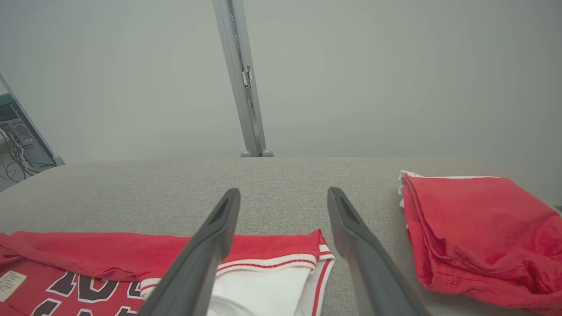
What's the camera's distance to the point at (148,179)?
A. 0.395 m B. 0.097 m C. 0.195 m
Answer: A
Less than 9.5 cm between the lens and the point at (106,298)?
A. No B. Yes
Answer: A
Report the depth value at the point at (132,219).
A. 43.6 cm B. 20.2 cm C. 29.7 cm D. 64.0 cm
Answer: C
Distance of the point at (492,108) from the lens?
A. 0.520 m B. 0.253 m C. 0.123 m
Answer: A
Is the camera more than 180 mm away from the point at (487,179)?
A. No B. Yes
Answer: B
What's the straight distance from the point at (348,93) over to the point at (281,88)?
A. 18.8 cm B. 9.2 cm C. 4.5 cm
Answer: A
